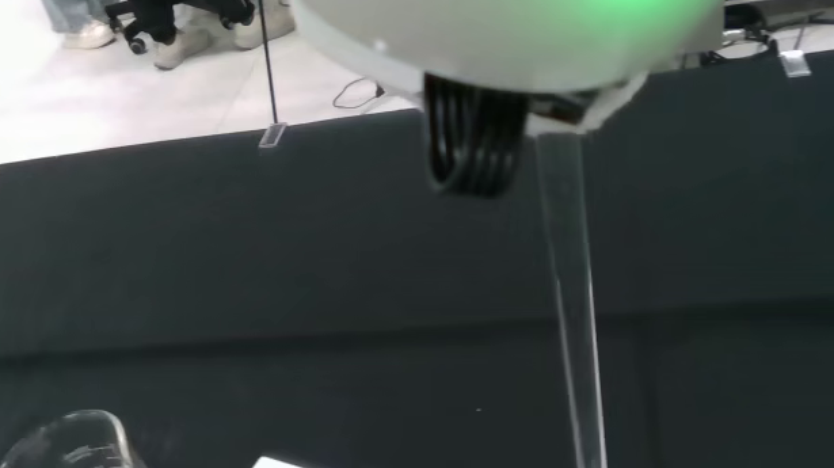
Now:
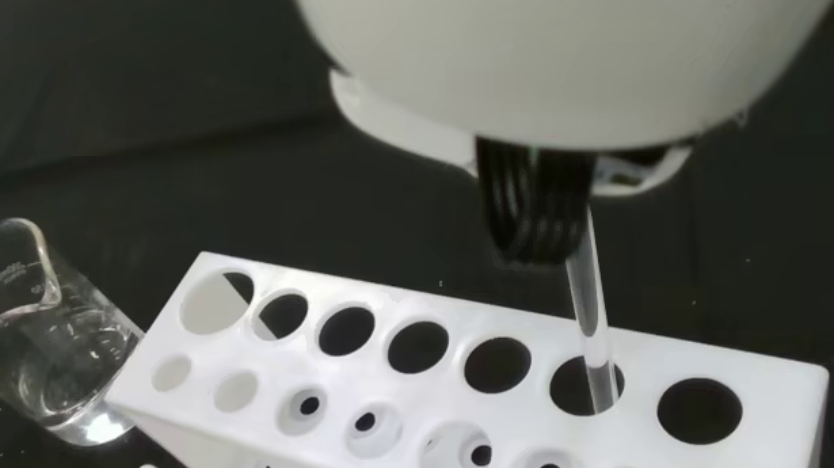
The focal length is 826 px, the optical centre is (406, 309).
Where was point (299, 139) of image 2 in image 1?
[324, 352]
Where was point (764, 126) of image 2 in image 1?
[715, 393]
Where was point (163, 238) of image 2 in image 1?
[196, 428]
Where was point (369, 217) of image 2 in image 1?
[385, 430]
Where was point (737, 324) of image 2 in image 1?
out of view
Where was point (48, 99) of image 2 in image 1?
[95, 289]
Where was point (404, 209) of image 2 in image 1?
[416, 426]
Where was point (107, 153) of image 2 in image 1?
[149, 345]
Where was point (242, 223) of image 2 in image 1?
[270, 422]
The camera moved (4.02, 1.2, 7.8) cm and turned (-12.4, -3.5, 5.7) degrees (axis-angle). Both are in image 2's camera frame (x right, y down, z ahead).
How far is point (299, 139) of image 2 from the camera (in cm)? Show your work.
Same point in image 1: (324, 352)
Lens distortion: small
With the camera's turn undone = (324, 352) rotated by (12.4, 3.5, -5.7) degrees = (370, 178)
Shift in x = 370 - 299 = 71 px
Pixels from centre = 370 - 406 = -36 px
Depth = (focal length * move right - pixels from centre * move ahead) / shift = (826 * 4.02 - (-36) * 7.8) / 71 = (3320.52 - (-280.8)) / 71 = 3601.32 / 71 = 50.7 cm
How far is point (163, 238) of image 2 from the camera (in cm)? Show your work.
Same point in image 1: (196, 428)
Lens distortion: small
With the camera's turn undone = (196, 428) rotated by (12.4, 3.5, -5.7) degrees = (255, 265)
Shift in x = 255 - 163 = 92 px
Pixels from centre = 255 - 406 = -151 px
Depth = (focal length * move right - pixels from centre * move ahead) / shift = (826 * 4.02 - (-151) * 7.8) / 92 = (3320.52 - (-1177.8)) / 92 = 4498.32 / 92 = 48.9 cm
